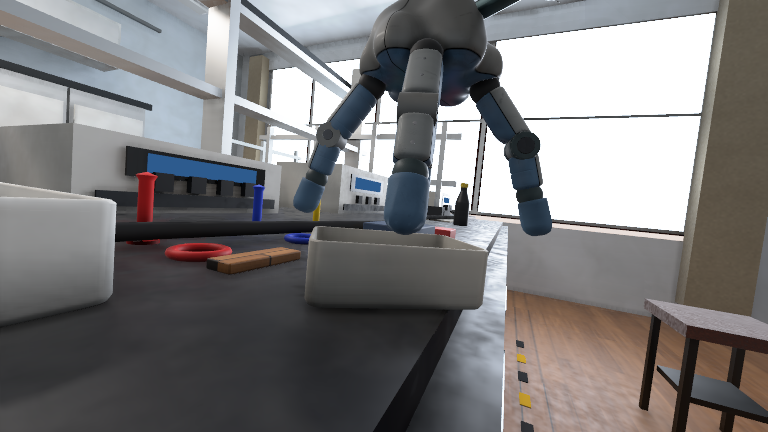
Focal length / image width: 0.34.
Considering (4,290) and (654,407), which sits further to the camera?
(654,407)

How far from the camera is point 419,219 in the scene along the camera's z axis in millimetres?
133

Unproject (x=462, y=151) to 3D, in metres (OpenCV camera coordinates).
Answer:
(1.011, -0.831, 3.664)

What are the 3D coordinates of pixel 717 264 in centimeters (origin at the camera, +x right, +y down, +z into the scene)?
(304.1, 44.2, 259.2)

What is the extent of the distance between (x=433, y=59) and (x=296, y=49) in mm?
1886

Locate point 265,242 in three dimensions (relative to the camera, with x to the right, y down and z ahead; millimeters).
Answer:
(-168, 38, 403)

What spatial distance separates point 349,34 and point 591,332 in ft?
15.142

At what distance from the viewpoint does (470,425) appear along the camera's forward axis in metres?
0.137

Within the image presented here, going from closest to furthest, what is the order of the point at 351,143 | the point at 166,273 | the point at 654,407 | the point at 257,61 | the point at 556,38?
the point at 166,273
the point at 654,407
the point at 351,143
the point at 556,38
the point at 257,61

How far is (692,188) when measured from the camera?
275.3 centimetres

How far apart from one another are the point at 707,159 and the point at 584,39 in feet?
5.565

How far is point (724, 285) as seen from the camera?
101.39 inches

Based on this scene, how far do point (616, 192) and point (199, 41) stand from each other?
6.089 m

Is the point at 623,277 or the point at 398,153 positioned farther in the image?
the point at 623,277

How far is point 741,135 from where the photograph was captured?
8.275 feet

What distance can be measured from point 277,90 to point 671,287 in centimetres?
588.2

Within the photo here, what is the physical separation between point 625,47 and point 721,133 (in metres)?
1.218

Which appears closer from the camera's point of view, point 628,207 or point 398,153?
point 398,153

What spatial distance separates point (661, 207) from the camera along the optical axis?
9.457ft

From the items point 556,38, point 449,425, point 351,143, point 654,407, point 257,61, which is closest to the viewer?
point 449,425

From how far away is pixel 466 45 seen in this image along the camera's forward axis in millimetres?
178

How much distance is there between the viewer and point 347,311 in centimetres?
18.6

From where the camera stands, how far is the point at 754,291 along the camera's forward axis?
8.202 ft
